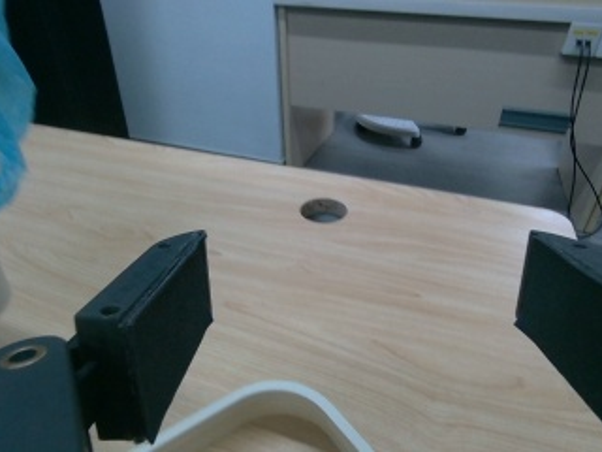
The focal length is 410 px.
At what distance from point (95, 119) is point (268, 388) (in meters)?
1.67

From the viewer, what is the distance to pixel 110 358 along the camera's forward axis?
6.6 centimetres

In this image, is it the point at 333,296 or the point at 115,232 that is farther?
the point at 115,232

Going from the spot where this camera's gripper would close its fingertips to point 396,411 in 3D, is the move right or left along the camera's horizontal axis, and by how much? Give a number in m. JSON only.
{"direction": "right", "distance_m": 0.040}

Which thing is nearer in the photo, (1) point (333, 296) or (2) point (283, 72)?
(1) point (333, 296)

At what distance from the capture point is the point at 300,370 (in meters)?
0.27

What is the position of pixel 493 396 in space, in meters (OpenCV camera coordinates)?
(0.120, 0.106, 0.245)

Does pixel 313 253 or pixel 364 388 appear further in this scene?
pixel 313 253

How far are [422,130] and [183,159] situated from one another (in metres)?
1.84

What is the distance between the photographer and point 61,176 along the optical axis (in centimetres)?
50.9

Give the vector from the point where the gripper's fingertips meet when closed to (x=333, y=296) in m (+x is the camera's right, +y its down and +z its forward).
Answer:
(0.010, 0.049, 0.211)

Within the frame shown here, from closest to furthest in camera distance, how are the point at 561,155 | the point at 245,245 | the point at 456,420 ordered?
the point at 456,420, the point at 245,245, the point at 561,155

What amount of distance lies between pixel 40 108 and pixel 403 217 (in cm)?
163.4

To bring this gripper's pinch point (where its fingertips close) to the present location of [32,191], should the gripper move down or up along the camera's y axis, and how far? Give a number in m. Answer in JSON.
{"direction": "up", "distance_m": 0.046}

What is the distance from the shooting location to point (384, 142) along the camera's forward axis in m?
2.04

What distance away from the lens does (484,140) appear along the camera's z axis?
203.5 centimetres

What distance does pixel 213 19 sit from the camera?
4.920ft

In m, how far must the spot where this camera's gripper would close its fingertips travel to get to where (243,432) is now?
0.17

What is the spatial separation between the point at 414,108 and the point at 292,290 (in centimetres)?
124.7

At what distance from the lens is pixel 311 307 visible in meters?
0.31

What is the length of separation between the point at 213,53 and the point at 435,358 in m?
1.56

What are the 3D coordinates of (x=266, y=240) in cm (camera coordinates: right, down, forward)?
(-3.2, 1.3, 39.0)

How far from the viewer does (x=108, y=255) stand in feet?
1.23

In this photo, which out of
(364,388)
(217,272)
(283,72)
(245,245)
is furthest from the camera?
(283,72)

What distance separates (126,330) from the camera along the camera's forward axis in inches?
2.55

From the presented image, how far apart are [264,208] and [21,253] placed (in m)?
0.22

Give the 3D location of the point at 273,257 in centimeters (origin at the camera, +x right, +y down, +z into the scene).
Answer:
(-2.4, 2.8, 36.7)
